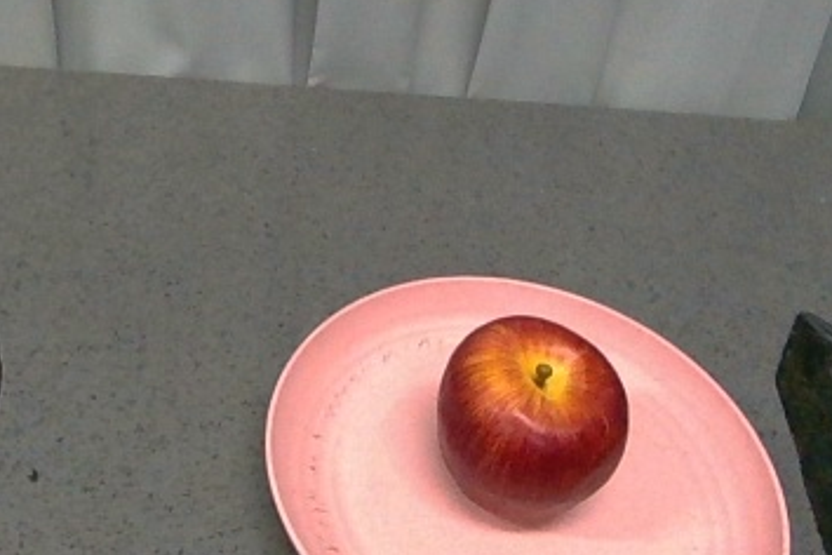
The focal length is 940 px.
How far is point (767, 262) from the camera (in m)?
0.589
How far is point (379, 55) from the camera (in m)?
0.727
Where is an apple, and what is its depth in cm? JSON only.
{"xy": [532, 415], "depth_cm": 37.5}
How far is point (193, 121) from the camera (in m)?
0.689
